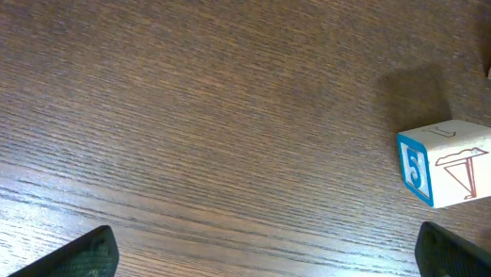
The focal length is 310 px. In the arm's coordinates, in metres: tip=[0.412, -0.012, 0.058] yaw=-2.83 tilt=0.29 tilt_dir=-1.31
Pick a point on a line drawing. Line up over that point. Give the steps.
Line drawing: at (457, 159)
Where the gripper would land: (265, 175)
Offset right in the picture ~ 0.082 m
Offset up in the picture ~ 0.016 m
Picture right, in the arm's axes = (cos(yaw), sin(yaw)) = (cos(-2.83), sin(-2.83)) = (-0.952, -0.307)
Picture up, in the arm's axes = (-sin(yaw), cos(yaw)) = (0.307, -0.952)
Move = offset right * picture right + offset up * picture up = 0.082 * (-0.952, -0.307) + 0.016 * (0.307, -0.952) = (-0.073, -0.040) m
Goal = tip + move = (0.412, -0.012) + (-0.073, -0.040) = (0.339, -0.052) m
Length of the move = sqrt((-0.073)**2 + (-0.040)**2) = 0.083 m
Lined up before moving (within 0.02 m)? 0.083 >= 0.02, so no
